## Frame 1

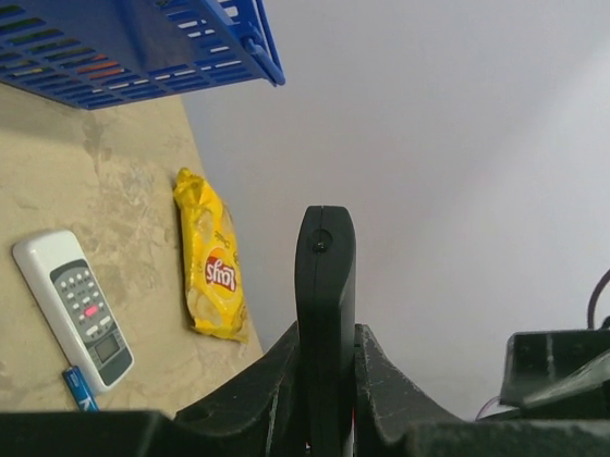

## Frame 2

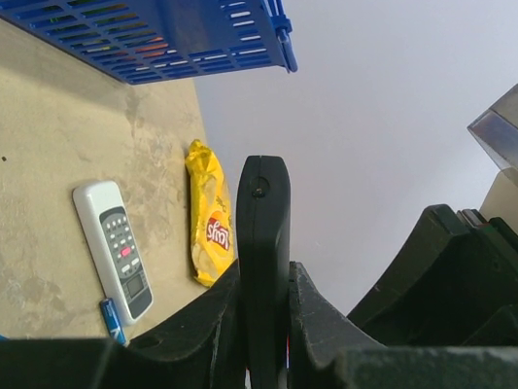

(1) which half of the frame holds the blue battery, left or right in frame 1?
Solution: Left
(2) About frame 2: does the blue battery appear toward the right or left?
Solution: Left
